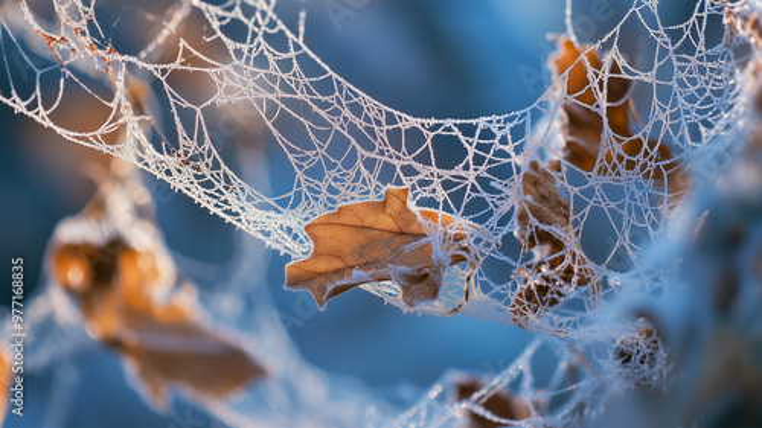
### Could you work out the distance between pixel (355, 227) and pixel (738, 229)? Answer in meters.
0.117 m

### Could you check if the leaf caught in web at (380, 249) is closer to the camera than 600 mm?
yes

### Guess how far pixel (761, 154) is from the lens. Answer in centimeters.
24.8 cm

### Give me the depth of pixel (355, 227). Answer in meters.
0.251 m

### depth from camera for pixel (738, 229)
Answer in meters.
0.252 m

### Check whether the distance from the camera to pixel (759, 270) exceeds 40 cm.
no

